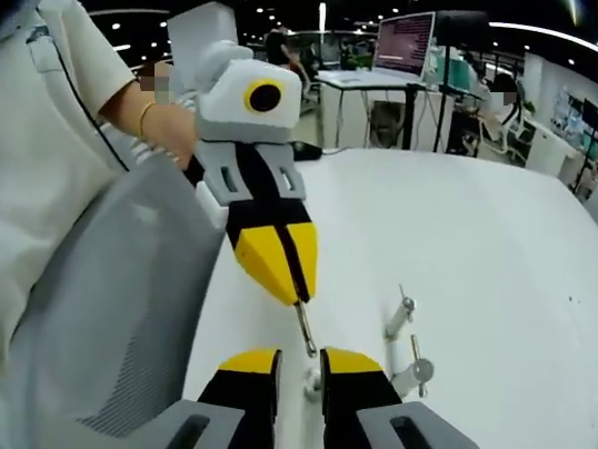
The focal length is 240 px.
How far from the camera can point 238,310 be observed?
247 millimetres

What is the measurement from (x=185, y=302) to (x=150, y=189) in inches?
6.20

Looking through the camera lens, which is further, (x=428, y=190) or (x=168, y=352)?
(x=428, y=190)

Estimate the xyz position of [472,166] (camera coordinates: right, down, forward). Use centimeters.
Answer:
(46.7, -16.9, 49.6)

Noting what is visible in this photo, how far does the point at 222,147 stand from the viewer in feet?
0.529

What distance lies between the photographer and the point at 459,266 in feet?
0.871

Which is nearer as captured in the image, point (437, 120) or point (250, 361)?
point (250, 361)

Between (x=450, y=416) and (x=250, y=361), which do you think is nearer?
(x=250, y=361)

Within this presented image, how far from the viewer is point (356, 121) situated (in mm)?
1880

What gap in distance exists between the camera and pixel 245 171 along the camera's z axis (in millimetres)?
175

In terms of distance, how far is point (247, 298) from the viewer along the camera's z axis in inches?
10.18

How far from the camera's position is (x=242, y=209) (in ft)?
0.448

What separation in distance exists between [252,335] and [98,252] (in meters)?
0.197

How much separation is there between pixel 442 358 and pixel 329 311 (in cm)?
13.7

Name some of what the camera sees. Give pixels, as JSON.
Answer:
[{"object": "thin metal cotter pin", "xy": [305, 328]}]

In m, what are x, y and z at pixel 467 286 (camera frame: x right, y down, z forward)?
(0.218, 0.074, 0.240)

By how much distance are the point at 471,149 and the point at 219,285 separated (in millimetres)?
2498

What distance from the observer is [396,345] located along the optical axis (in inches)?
7.89
